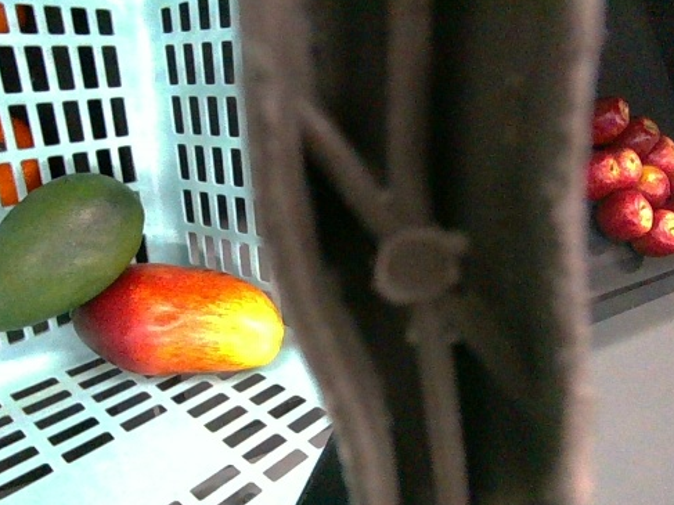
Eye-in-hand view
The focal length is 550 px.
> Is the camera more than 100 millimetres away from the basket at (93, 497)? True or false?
True
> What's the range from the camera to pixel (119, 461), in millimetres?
240 millimetres
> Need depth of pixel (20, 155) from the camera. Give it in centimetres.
27.9 centimetres
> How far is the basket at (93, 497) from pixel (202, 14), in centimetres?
23.6 centimetres
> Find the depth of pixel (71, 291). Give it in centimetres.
26.3 centimetres
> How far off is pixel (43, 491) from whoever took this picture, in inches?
8.9 inches
